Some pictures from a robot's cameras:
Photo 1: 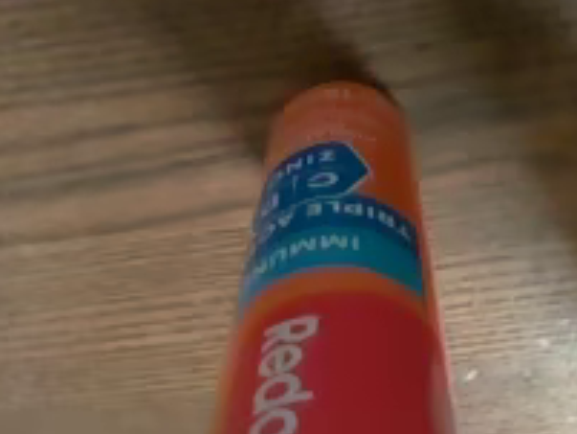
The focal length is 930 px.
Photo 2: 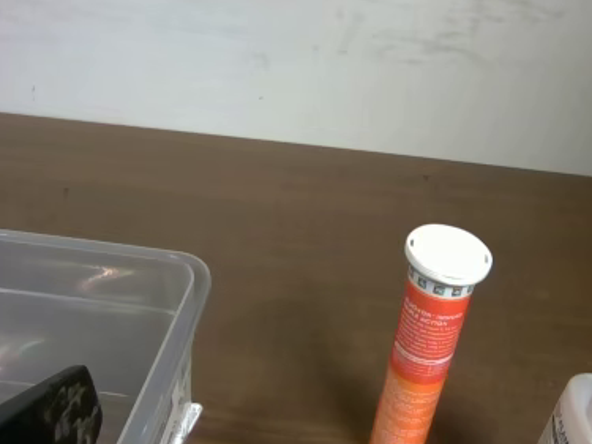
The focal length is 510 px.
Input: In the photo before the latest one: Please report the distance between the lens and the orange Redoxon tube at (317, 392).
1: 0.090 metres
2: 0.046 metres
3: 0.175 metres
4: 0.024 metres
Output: 1
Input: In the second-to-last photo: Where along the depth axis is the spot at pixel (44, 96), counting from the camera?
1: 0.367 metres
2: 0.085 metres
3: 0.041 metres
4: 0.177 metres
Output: 4
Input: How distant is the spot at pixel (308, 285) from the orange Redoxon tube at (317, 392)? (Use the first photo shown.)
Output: 0.019 metres.
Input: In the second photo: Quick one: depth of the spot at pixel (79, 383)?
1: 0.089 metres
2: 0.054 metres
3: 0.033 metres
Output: 1
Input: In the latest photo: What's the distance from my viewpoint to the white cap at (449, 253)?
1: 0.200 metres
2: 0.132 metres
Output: 1
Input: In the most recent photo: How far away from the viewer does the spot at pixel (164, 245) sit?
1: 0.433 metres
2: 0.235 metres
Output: 1
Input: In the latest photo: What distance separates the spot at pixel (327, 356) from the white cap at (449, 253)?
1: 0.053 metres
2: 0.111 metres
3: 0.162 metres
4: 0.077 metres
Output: 3
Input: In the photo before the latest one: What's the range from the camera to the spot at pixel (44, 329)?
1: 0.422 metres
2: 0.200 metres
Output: 2
